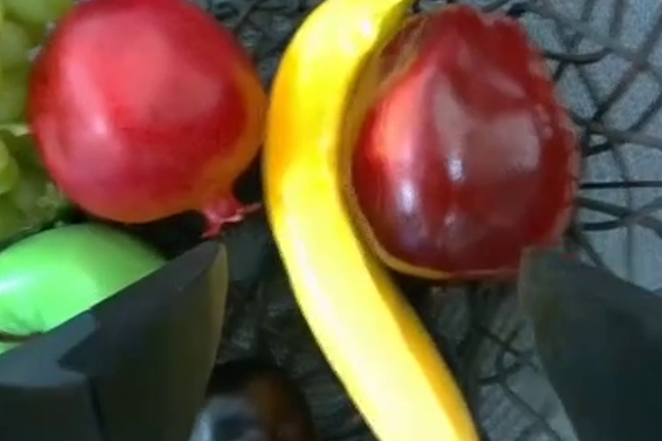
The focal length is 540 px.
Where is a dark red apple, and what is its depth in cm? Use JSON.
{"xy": [463, 153], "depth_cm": 15.1}
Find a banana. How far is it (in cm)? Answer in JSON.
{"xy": [367, 330], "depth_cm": 18.1}
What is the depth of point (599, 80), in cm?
22.2
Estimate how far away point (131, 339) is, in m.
0.066
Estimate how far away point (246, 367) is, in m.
0.199
